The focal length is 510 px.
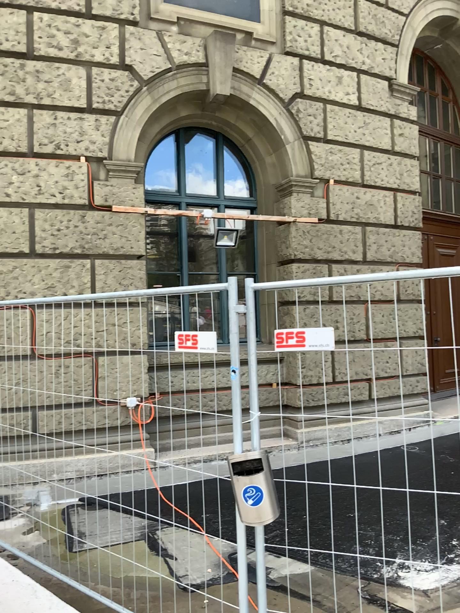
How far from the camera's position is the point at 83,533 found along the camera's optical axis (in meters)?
4.18

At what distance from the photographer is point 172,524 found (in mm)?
4227

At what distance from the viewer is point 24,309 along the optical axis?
3.47m

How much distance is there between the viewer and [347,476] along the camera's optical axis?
7.36ft

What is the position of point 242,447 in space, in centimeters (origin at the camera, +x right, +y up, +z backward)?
(5, -65, -232)

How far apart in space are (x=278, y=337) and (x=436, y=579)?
1.80 meters

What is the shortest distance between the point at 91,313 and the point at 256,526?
1677 mm

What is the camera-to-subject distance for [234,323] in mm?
2338

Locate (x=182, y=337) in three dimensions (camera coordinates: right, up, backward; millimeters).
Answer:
(-244, -164, -2549)

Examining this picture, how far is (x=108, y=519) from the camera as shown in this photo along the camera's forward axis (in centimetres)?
422

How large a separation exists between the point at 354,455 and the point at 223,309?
0.87 meters

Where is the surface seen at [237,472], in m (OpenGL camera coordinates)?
(0.03, -0.71, -2.17)

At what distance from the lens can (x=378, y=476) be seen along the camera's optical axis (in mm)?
2178

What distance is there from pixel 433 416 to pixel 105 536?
3134mm

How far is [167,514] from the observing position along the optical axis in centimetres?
430

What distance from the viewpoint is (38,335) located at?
135 inches
